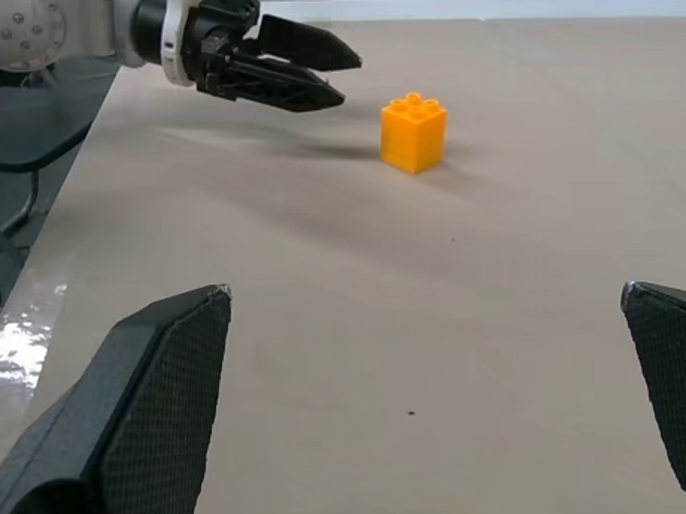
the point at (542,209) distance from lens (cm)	35.0
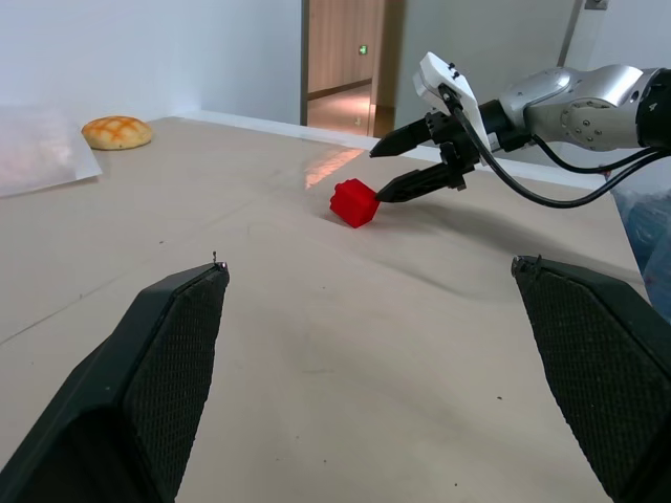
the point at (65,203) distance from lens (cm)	45.1
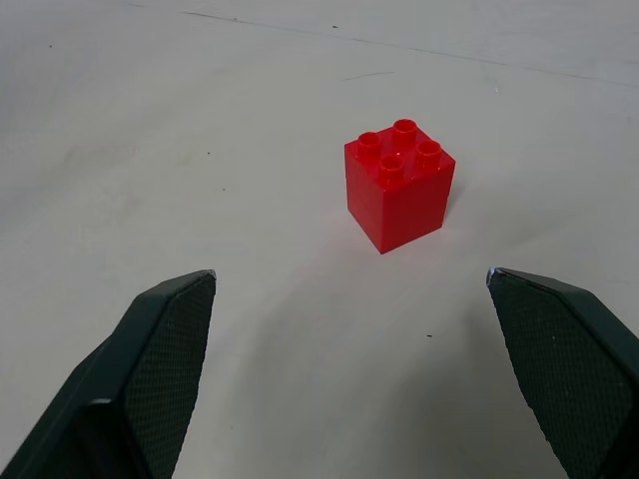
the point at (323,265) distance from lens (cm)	15.8
